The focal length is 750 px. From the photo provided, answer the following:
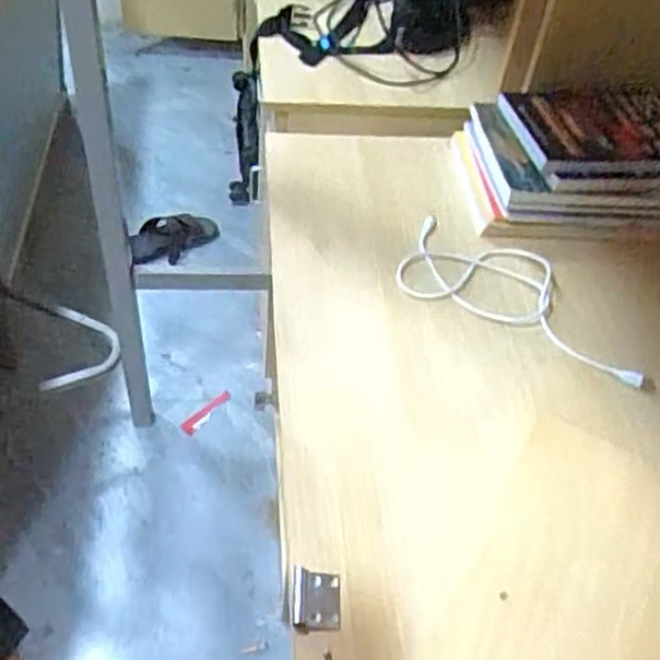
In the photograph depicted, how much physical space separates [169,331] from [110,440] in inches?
13.04

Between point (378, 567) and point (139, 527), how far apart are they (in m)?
0.907

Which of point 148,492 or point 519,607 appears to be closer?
point 519,607

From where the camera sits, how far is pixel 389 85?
3.913ft

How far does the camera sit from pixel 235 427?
5.042 feet

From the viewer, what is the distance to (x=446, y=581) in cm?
61.4

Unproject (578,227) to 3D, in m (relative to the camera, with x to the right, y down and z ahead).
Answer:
(0.305, -0.126, 0.928)

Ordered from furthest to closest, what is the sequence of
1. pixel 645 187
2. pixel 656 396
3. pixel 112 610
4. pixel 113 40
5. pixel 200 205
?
1. pixel 113 40
2. pixel 200 205
3. pixel 112 610
4. pixel 645 187
5. pixel 656 396

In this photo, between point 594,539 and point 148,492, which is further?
point 148,492

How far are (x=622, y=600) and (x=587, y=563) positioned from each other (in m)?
0.037

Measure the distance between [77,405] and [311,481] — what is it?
3.242ft

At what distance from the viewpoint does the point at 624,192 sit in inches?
36.06

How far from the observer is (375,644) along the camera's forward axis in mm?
588

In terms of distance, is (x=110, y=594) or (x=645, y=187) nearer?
(x=645, y=187)

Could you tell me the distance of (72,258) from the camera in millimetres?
1516

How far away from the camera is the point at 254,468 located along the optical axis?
1475 mm

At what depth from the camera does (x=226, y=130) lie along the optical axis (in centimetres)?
221.4

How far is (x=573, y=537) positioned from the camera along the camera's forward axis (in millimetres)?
649

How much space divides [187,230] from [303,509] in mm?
1400

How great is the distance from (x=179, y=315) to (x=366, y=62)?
0.779 meters

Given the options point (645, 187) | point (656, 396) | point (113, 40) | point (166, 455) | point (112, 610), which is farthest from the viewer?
point (113, 40)

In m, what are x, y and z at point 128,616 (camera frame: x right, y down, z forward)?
(-0.358, 0.509, 1.330)

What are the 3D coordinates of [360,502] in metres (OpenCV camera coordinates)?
(0.026, 0.152, 0.664)
